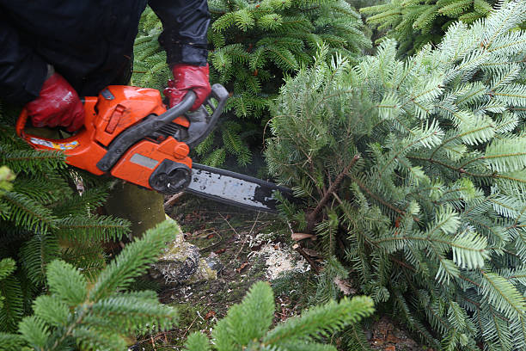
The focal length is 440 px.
(1) Using depth, how far is the orange chainsaw body at (111, 126) from the chainsaw at (155, 146)?
Solution: Approx. 11.3 cm.
(2) From where this photo was taken, how far away is the chainsaw handle at (143, 132)?
Solution: Approx. 103.9 cm.
(3) distance from camera to the orange chainsaw body?
Solution: Approx. 100.4 cm.
(4) So how far away from us is the red glove at (57, 105) in this picture?
Solution: Approx. 91.1 cm.
(5) Could you estimate how far the chainsaw is from the camera?
Solution: Approx. 106.3 cm.
(6) How far from the camera would you say pixel (78, 232) is?
Solution: Approx. 81.8 cm.
